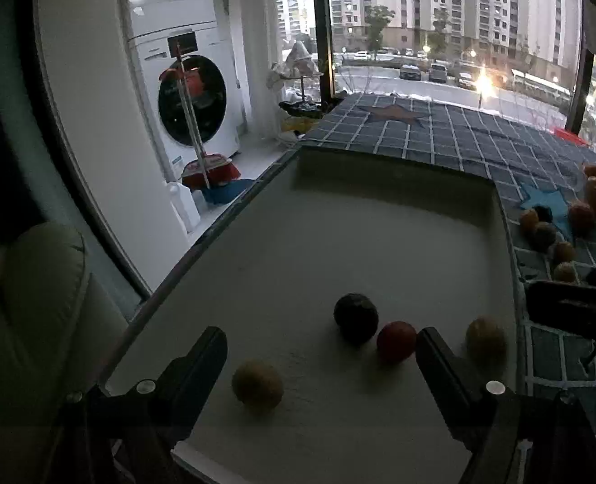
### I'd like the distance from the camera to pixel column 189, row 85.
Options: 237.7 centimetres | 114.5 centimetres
114.5 centimetres

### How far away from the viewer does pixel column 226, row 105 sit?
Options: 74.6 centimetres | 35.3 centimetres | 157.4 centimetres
157.4 centimetres

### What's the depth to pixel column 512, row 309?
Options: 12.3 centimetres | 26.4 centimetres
12.3 centimetres

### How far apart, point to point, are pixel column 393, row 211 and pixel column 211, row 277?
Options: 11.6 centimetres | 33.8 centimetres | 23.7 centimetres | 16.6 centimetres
16.6 centimetres

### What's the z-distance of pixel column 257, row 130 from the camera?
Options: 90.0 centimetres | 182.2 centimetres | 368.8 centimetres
182.2 centimetres

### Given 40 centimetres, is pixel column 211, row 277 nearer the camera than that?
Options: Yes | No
Yes

